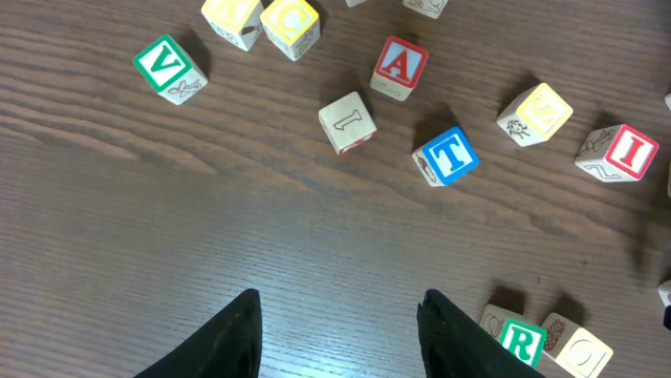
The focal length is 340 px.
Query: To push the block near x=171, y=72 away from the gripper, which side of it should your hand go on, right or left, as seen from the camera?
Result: Right
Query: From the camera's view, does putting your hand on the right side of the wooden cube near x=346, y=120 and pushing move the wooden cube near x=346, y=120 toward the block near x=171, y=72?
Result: Yes
